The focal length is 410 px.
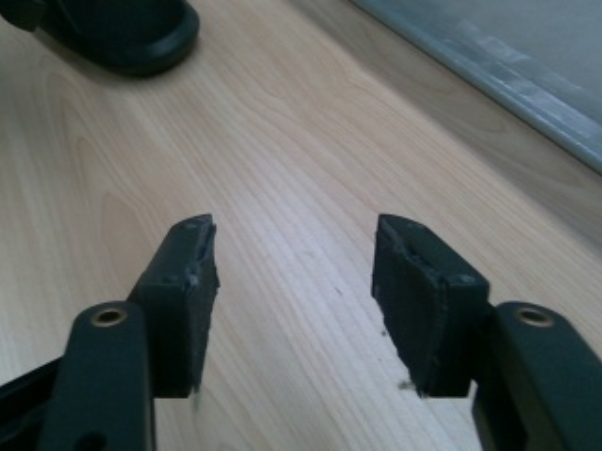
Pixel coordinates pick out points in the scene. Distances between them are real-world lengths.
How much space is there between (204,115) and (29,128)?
5.13 inches

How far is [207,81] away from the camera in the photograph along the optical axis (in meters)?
0.293

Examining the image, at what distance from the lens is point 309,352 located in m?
0.189

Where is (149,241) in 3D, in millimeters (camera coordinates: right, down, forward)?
(-85, 9, 223)

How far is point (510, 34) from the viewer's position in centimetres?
29.7

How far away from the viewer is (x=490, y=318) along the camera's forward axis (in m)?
0.075

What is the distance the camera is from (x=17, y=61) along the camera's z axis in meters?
0.321

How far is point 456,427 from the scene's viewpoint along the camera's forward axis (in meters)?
0.172

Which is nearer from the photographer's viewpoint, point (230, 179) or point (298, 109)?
point (230, 179)

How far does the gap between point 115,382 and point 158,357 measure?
0.019 meters

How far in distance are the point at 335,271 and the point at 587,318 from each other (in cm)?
11.3

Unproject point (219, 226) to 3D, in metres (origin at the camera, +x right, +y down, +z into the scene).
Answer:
(-0.046, 0.000, 0.227)

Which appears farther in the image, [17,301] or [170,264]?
[17,301]

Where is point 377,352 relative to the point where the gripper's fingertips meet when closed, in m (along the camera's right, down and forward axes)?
(0.036, 0.051, 0.076)

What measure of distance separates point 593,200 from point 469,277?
19.4 cm

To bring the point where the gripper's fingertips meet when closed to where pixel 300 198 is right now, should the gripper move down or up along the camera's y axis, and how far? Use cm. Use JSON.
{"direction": "up", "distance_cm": 2.2}

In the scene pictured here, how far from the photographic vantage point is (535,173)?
0.778ft

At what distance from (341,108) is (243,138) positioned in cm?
6.7

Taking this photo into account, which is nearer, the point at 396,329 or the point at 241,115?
the point at 396,329

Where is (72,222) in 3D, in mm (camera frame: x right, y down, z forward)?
(-137, -2, 232)

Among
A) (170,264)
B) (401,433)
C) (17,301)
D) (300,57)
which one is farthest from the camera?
(300,57)

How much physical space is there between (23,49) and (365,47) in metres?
0.288

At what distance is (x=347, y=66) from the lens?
0.293 meters

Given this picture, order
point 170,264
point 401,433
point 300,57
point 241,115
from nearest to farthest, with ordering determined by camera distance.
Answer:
point 170,264
point 401,433
point 241,115
point 300,57

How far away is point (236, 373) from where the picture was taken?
0.607 ft

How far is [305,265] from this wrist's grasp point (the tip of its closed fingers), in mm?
101

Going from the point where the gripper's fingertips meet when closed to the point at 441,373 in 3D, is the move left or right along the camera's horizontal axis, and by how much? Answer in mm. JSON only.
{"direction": "right", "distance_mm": 28}
